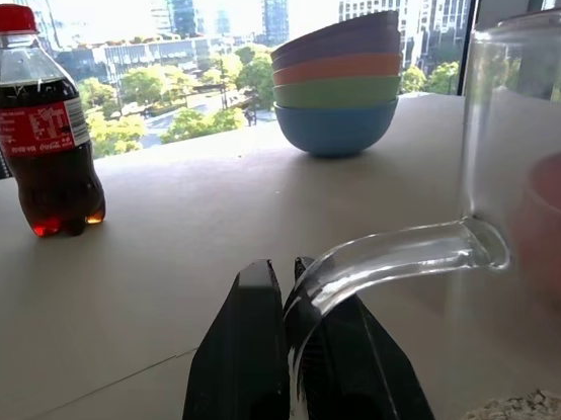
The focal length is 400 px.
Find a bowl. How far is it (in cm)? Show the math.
Location: (340, 91)
Endpoints: (276, 96), (397, 90)
Size in pixels = sqrt((397 - 276)^2 + (96 - 90)^2) = 121 px
Physical size ≈ 12.1 cm
Depth = focal length * physical size / size in pixels = 400 * 12.1 / 121 = 40.0 cm
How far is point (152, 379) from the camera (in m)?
0.159
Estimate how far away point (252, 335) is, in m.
0.067
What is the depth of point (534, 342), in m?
0.145
